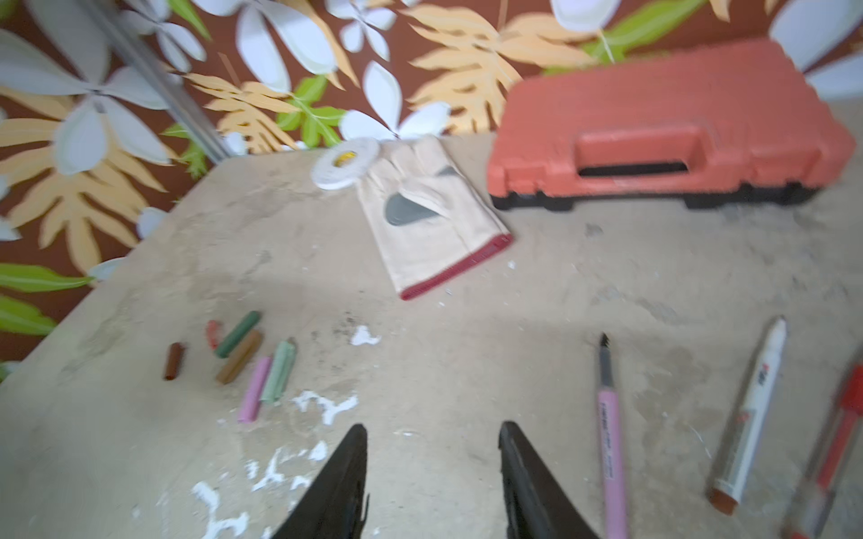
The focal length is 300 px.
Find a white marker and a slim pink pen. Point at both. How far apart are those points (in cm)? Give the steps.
White marker: pixel (751, 410), depth ≈ 18.3 cm
Slim pink pen: pixel (612, 448), depth ≈ 19.7 cm
Offset in the image plane ≈ 8.1 cm
Depth offset = 19.7 - 18.3 = 1.4 cm
Straight-line distance = √(offset in the image plane² + depth offset²) = √(8.1² + 1.4²) = 8.2 cm
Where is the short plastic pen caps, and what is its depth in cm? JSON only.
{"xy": [239, 357], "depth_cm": 32.3}
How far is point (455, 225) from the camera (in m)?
0.335
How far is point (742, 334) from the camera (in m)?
0.214
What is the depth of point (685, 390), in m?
0.205
